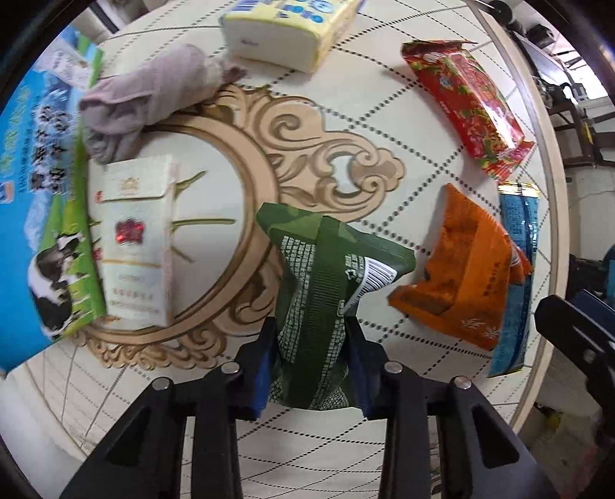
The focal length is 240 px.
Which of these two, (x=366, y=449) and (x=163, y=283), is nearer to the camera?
(x=163, y=283)

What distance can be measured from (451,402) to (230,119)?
135 mm

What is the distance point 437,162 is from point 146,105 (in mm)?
138

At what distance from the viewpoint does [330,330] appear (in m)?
0.09

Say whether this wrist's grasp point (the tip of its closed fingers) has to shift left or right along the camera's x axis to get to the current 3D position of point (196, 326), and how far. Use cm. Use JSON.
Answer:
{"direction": "left", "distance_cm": 4.9}

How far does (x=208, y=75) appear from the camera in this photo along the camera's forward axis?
7.2cm

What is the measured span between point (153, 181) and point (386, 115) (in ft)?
0.34

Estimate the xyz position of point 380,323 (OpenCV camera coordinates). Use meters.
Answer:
(0.032, 0.028, 0.100)

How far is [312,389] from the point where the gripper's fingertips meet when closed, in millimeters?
45

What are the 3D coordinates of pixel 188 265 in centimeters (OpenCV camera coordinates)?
(-4.9, 0.2, 8.7)

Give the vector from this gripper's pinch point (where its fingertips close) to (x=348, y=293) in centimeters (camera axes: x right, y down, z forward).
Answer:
(1.4, -2.3, -4.8)

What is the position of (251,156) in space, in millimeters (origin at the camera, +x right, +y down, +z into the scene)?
(-23, -41, 85)

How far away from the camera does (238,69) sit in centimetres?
7.7

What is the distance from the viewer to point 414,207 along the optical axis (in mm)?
91

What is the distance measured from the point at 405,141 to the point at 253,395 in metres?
0.11

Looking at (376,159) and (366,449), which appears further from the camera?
(366,449)

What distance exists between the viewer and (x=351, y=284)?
0.08m

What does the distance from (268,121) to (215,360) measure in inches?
4.21

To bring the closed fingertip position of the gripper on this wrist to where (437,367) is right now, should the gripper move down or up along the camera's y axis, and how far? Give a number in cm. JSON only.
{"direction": "down", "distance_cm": 2.3}

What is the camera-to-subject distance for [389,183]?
89 millimetres

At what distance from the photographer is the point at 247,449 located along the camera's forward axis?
106 millimetres

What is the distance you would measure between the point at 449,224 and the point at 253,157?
3.55 inches

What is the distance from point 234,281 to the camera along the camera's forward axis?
91 millimetres

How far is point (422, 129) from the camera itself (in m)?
0.09
